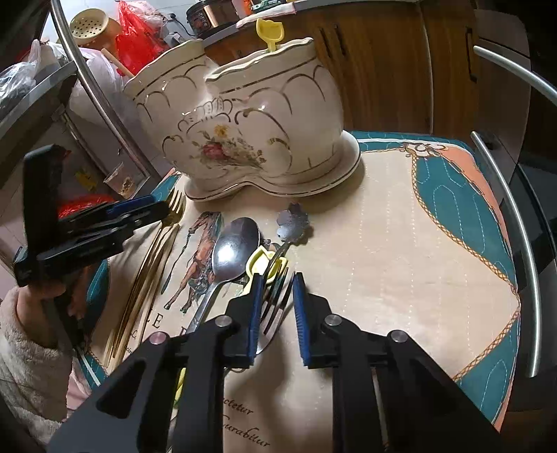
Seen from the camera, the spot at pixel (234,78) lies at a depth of 10 centimeters.
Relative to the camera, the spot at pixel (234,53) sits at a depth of 76 centimeters.
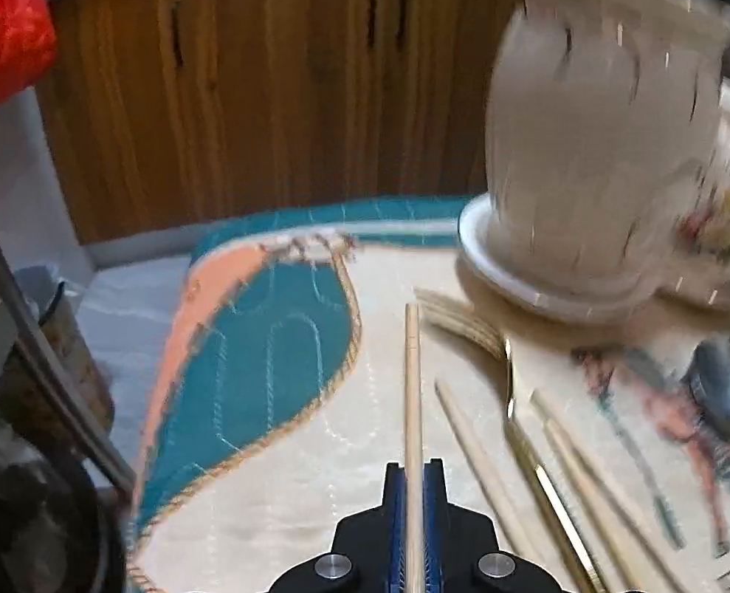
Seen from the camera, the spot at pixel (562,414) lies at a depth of 15 centimeters.
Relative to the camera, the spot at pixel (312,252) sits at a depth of 23 centimeters.
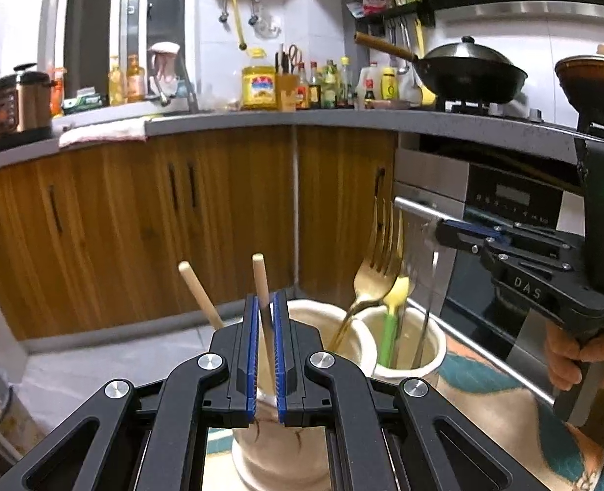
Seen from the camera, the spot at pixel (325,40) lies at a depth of 121 centimeters.
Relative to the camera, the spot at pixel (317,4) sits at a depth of 113 centimeters.
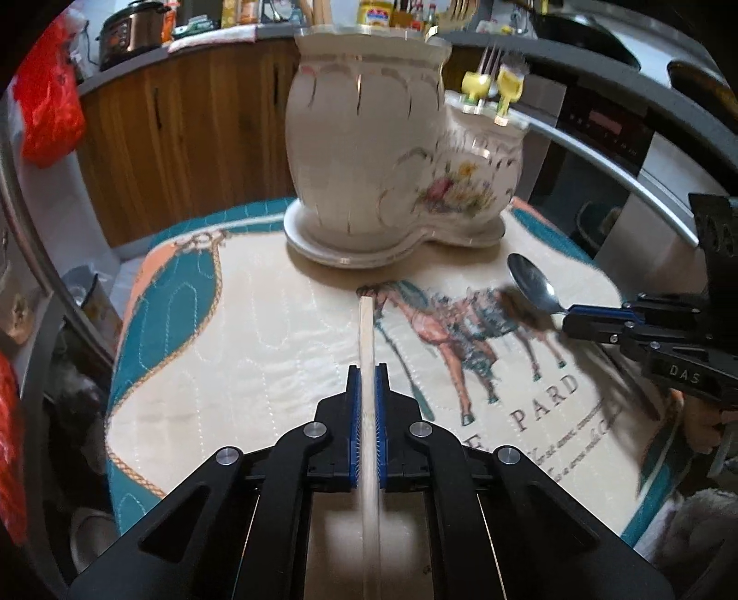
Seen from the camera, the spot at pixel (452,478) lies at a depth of 6 centimeters.
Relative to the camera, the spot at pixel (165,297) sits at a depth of 16 centimeters.
